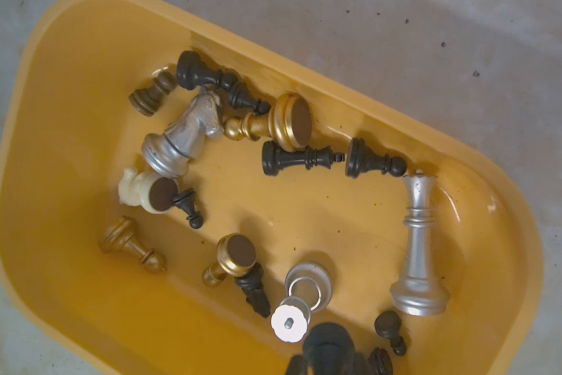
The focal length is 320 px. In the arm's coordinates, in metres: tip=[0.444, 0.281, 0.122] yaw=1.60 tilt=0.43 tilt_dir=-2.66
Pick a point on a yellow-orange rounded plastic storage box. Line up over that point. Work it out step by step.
Yellow-orange rounded plastic storage box: at (61, 169)
Spot straight below the gripper: (331, 354)
Error right in the picture: about -0.168 m
Error up in the picture: about 0.043 m
Picture right, in the arm's axes = (cos(yaw), sin(yaw)) = (cos(1.60), sin(1.60)) = (-0.029, 1.000)
Picture up, in the arm's axes = (-sin(yaw), cos(yaw)) = (-1.000, -0.029)
Move = error right * picture right + error up * picture up = -0.168 * (-0.029, 1.000) + 0.043 * (-1.000, -0.029) = (-0.038, -0.169) m
Goal = tip + move = (0.444, 0.281) + (-0.038, -0.169) = (0.406, 0.112) m
Distance to move = sqrt((-0.038)^2 + (-0.169)^2) = 0.173 m
Lined up before moving (within 0.02 m)? 0.173 >= 0.02, so no
